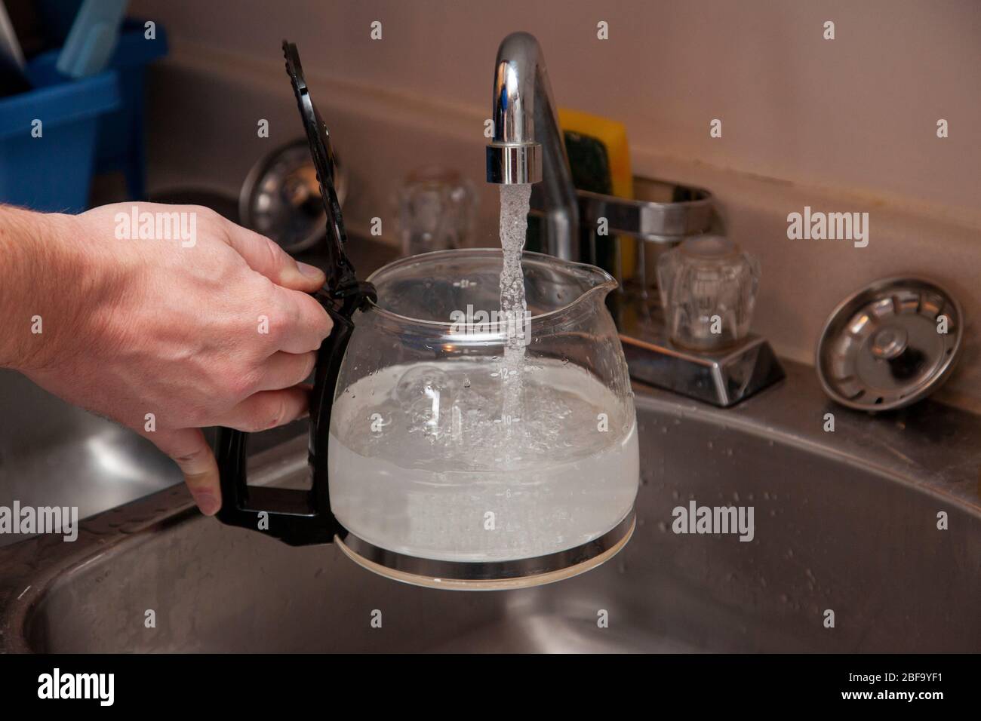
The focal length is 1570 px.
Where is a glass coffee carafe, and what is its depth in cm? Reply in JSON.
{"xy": [470, 429], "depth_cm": 67.4}
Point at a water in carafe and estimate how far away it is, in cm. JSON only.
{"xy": [484, 444], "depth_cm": 66.7}
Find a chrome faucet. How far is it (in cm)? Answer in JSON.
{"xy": [634, 218], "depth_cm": 93.6}
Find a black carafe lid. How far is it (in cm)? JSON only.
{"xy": [327, 191], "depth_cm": 66.5}
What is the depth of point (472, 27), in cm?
111.3
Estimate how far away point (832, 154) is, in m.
0.932
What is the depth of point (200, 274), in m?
0.690
